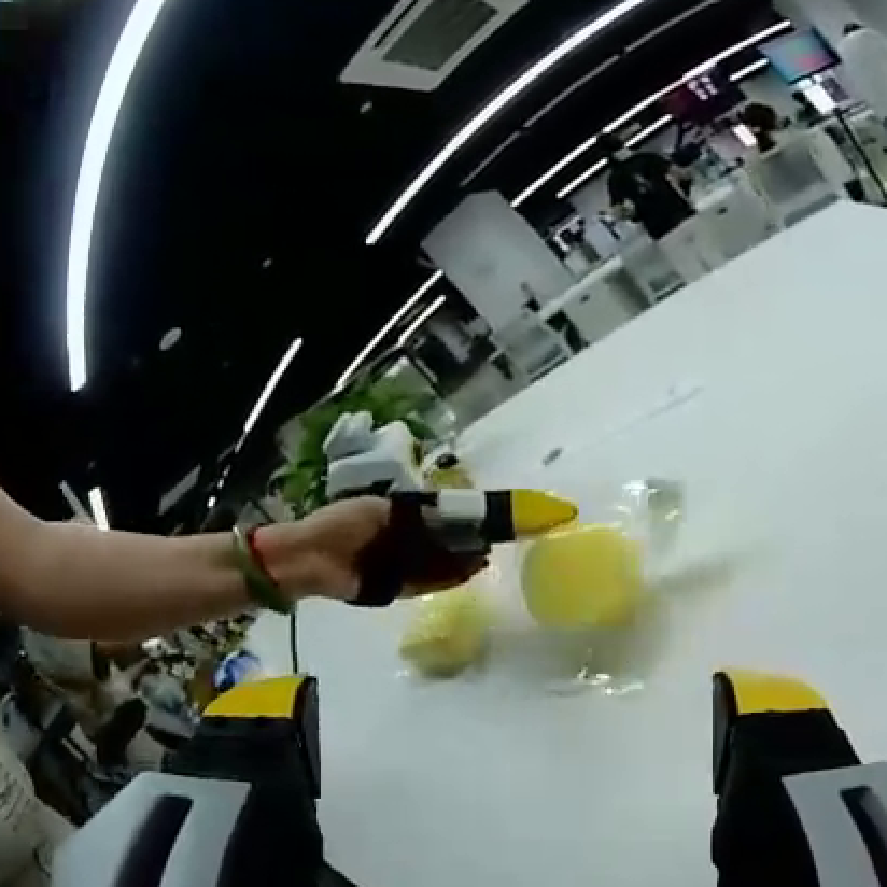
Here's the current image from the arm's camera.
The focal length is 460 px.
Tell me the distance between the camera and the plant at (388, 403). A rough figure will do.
Estimated at 0.96 m.
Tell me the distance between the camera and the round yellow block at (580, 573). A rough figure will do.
Estimated at 0.30 m.
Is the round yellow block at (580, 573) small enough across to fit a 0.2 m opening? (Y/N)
Y.
